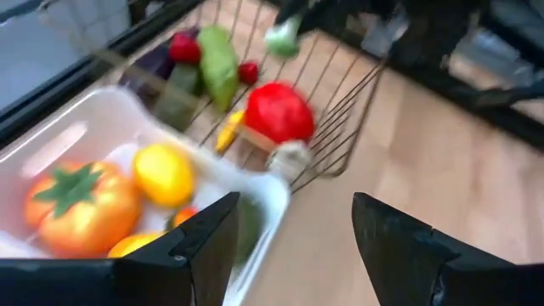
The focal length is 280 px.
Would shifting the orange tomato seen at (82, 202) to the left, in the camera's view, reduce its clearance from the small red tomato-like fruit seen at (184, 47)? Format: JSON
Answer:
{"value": "no"}
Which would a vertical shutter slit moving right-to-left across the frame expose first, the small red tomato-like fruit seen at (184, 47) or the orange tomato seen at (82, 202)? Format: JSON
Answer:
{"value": "the small red tomato-like fruit"}
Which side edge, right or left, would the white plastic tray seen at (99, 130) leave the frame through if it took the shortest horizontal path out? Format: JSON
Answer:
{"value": "left"}
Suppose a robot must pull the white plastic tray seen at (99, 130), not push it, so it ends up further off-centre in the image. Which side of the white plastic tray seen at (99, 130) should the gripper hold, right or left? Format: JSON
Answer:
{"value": "left"}
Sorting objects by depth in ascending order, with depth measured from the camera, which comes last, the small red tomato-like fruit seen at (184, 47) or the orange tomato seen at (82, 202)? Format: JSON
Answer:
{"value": "the small red tomato-like fruit"}
